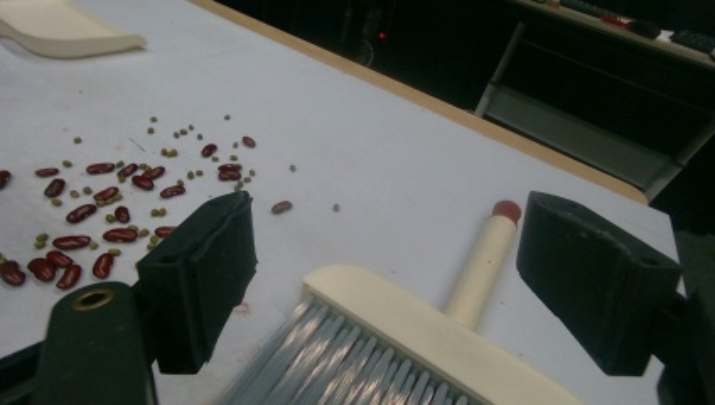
Who's closer to the camera, point x=678, y=21 or point x=525, y=151? Format: JSON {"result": "point x=525, y=151"}
I need to know: is point x=611, y=68 nearer the camera than point x=333, y=355 is? Format: JSON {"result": false}
I'd like the distance from the camera to point x=446, y=118. Give it in cm. Format: JSON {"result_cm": 44.3}
Camera-wise, point x=560, y=103 or point x=333, y=122, which is closer? Format: JSON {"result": "point x=333, y=122"}
